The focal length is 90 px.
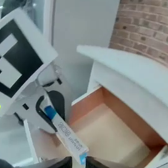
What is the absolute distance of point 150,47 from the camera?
1.755ft

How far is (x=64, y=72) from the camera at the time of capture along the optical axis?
675mm

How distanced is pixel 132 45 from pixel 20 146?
1.242 m

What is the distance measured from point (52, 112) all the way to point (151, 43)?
0.683 metres

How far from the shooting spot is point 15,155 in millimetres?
549

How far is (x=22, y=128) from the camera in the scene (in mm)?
706

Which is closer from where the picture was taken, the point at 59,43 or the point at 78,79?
the point at 59,43

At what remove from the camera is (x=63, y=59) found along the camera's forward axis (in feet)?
2.057

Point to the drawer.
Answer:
(107, 126)

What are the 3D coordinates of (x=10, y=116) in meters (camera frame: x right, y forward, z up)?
(-0.724, 0.729, -0.279)

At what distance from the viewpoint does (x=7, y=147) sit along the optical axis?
0.563m

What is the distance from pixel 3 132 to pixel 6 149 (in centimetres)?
16.2

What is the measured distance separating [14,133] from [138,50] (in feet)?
4.045

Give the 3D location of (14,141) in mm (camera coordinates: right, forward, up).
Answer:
(-649, 618, -487)

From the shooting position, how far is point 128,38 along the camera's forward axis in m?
0.650

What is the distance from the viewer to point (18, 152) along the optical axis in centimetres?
57.1

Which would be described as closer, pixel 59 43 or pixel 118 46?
pixel 59 43
